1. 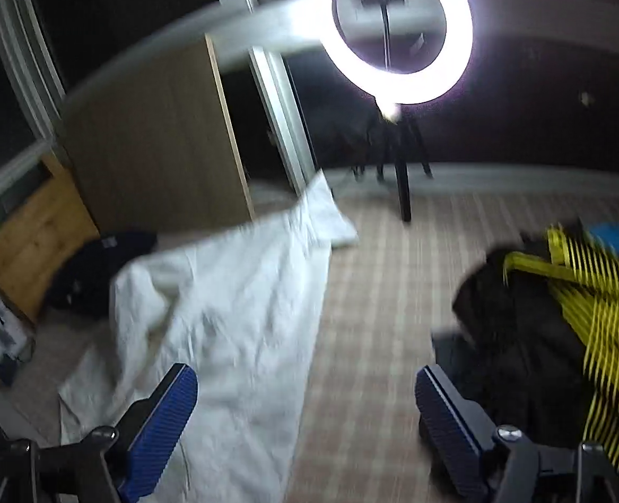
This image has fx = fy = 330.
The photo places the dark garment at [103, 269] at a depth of 22.2 inches.
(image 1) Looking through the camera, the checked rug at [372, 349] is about 15.1 inches away.
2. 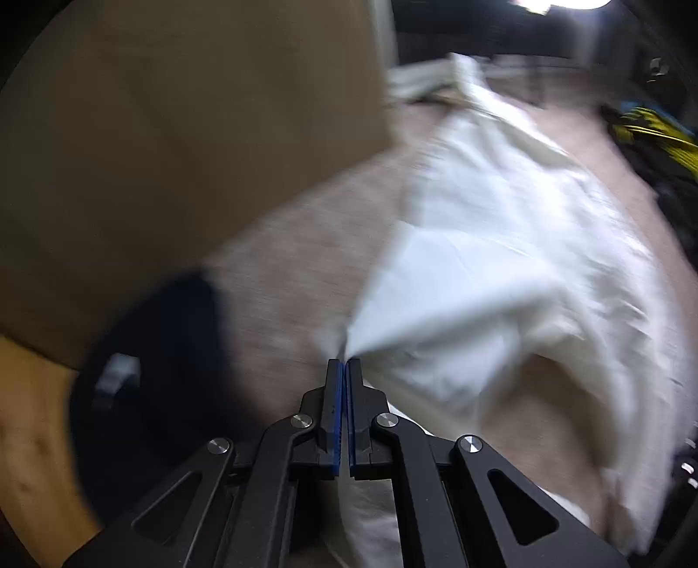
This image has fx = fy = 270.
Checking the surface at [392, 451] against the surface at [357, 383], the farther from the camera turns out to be the surface at [357, 383].
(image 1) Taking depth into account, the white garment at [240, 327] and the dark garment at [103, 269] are 14.3 inches apart.
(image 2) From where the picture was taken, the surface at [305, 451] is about 2.7 inches away.
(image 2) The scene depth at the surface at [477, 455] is 2.3 inches.
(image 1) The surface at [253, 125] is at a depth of 27.1 inches.
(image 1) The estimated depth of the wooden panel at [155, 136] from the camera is 24.2 inches.
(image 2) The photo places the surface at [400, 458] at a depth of 2.4 inches.
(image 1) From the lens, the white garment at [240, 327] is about 16.5 inches away.
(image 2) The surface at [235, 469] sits 2.3 inches from the camera.
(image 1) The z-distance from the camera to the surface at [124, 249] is 24.2 inches.
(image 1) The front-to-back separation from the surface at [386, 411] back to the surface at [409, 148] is 11.6 inches.
